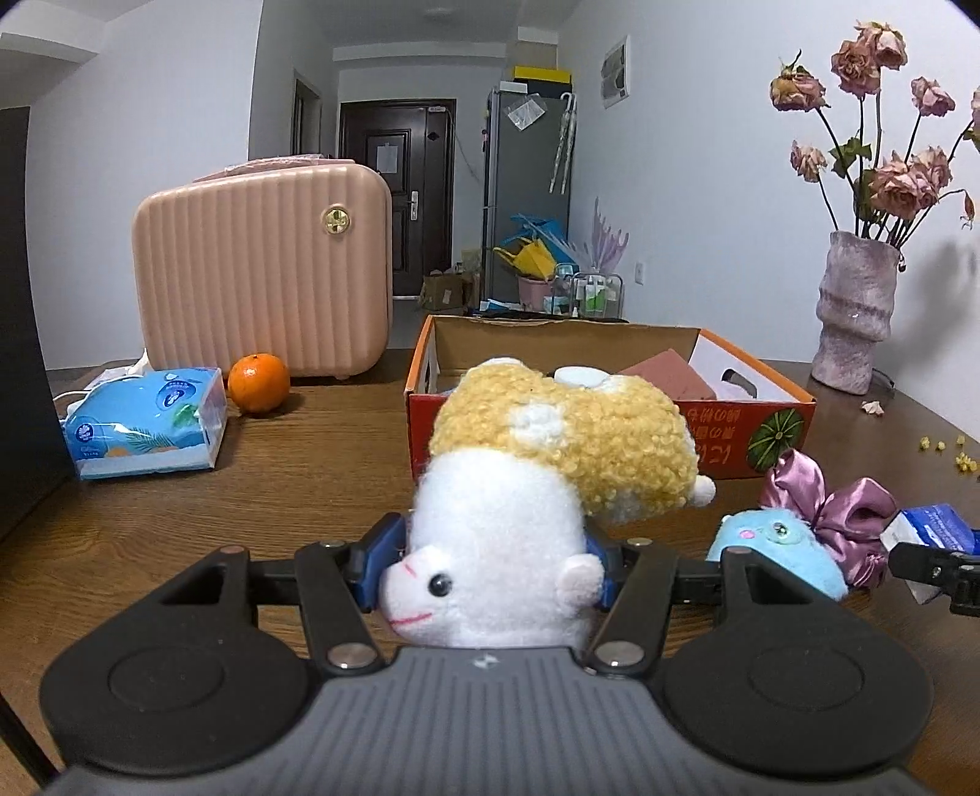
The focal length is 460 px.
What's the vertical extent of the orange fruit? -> about 0.053 m
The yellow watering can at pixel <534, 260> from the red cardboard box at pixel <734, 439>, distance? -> about 2.441 m
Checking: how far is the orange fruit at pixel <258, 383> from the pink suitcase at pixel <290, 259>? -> about 0.133 m
